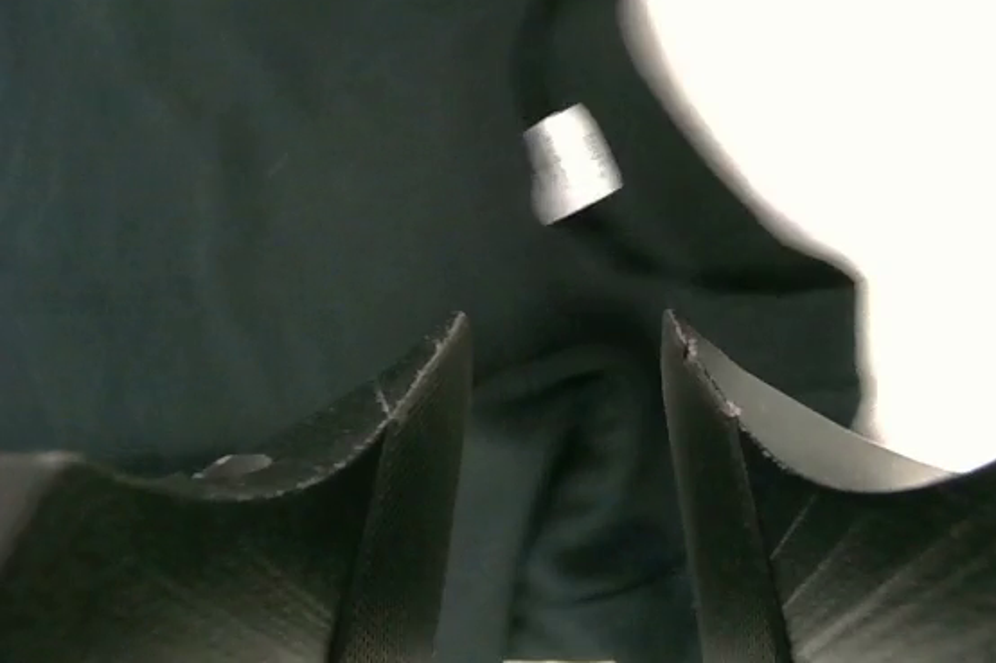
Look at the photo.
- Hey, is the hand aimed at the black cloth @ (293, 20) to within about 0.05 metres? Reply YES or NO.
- NO
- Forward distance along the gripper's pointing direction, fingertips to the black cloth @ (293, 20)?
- Approximately 14.4 centimetres.
